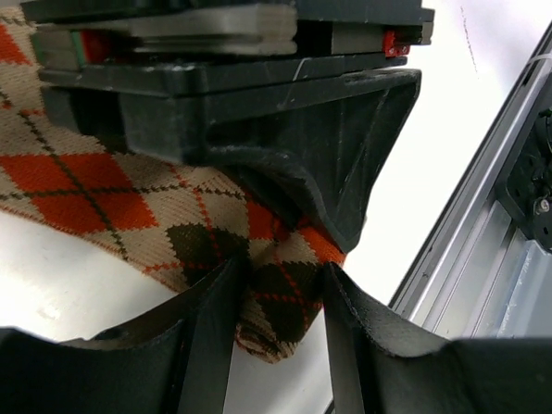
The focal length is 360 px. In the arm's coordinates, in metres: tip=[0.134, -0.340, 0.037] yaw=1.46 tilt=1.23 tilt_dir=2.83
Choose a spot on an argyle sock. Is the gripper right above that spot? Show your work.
Argyle sock: pixel (102, 190)
Spot straight below the gripper: (280, 267)
Error right in the image ≈ -0.070 m
Error up in the image ≈ 0.028 m
Image right, in the arm's axes = (cos(yaw), sin(yaw)) = (cos(1.46), sin(1.46)) = (0.111, 0.994)
Image up, in the arm's axes = (-sin(yaw), cos(yaw)) = (-0.994, 0.111)
Move = error right × image right + error up × image up = -0.070 × (0.111, 0.994) + 0.028 × (-0.994, 0.111) = (-0.036, -0.066) m
Target = tip + move = (0.134, -0.340) + (-0.036, -0.066) = (0.098, -0.406) m
Length of the move = √((-0.036)² + (-0.066)²) = 0.075 m
Lined up (within 0.02 m)? 0.075 ≥ 0.02, so no
